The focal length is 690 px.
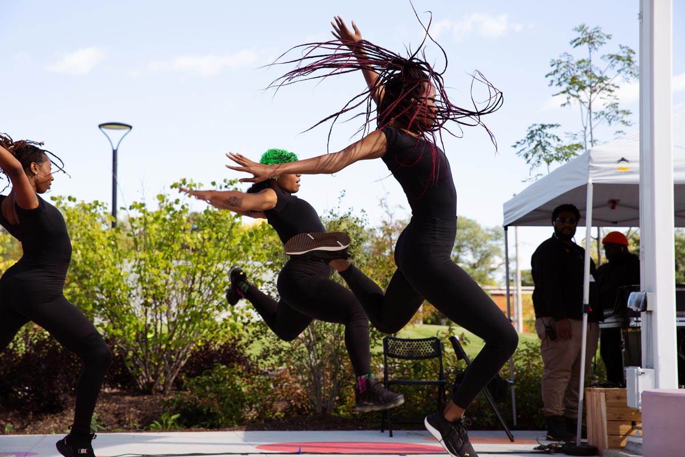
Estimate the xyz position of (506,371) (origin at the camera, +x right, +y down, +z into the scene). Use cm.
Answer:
(211, 183, 895)

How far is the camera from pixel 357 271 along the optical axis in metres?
4.36

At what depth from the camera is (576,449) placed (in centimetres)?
609

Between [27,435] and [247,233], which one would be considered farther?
[247,233]

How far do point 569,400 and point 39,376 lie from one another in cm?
601

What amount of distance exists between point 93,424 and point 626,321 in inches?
239

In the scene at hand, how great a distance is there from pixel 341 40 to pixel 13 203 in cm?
225

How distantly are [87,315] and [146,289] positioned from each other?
87 cm

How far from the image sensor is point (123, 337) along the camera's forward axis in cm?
898

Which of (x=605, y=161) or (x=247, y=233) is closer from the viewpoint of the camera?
(x=605, y=161)

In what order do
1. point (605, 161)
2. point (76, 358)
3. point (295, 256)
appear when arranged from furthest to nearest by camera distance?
point (76, 358) > point (605, 161) > point (295, 256)

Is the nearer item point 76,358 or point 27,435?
point 27,435

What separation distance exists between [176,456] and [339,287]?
2.47 metres

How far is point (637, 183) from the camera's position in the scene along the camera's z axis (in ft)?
20.1

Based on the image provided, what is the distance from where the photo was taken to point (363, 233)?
941 cm

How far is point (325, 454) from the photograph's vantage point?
5.89m

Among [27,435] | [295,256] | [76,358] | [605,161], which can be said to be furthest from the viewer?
[76,358]

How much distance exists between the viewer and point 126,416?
27.7 ft

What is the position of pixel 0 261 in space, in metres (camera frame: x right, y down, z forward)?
(-5.16, 0.50, 10.47)

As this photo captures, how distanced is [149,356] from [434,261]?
668cm

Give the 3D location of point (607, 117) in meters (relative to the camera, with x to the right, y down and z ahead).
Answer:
(5.79, -2.43, 15.22)

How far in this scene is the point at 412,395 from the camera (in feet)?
27.8

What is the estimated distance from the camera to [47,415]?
8.27m
